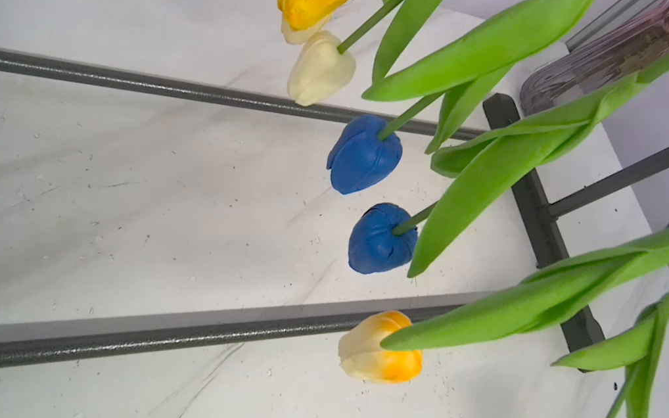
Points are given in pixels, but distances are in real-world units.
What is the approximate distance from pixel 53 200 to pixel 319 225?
0.205 m

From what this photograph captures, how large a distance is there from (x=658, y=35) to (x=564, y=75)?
0.336 ft

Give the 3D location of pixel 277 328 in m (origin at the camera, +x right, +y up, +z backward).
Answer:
(-0.043, -0.081, -0.321)

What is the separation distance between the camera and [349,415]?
0.338m

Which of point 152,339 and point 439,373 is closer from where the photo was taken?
point 152,339

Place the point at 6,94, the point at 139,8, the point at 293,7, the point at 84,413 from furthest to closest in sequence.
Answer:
the point at 139,8, the point at 6,94, the point at 84,413, the point at 293,7

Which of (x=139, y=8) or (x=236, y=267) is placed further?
(x=139, y=8)

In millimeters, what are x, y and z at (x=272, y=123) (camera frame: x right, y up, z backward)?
(-59, 74, -405)

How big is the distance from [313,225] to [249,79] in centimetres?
14.3

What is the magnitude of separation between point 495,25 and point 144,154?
10.16 inches

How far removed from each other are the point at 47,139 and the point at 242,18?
22.1cm

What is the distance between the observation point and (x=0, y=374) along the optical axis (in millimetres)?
237

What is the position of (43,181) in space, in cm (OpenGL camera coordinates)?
(-19.9, 1.7, -28.5)

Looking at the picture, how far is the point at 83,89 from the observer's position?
1.059 ft

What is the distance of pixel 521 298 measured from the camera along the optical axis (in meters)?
0.183

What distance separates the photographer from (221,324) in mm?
304

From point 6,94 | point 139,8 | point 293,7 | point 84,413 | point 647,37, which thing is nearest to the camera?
point 293,7

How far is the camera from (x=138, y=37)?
1.195ft

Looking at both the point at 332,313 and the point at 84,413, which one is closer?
the point at 84,413

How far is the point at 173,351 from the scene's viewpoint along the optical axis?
289mm

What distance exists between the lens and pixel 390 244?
0.790 feet

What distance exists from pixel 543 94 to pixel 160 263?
53.8 centimetres

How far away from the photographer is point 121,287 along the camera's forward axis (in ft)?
0.941
